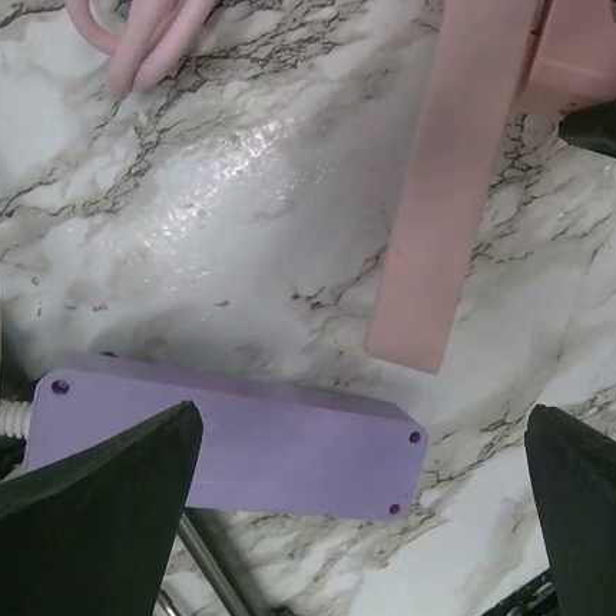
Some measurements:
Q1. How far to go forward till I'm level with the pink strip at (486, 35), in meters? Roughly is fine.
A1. Roughly 0.10 m ahead of the tips.

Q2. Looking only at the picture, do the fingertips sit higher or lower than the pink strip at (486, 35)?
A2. The fingertips are lower in the picture.

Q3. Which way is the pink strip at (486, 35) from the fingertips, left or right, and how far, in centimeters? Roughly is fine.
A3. 4 cm to the right, roughly.

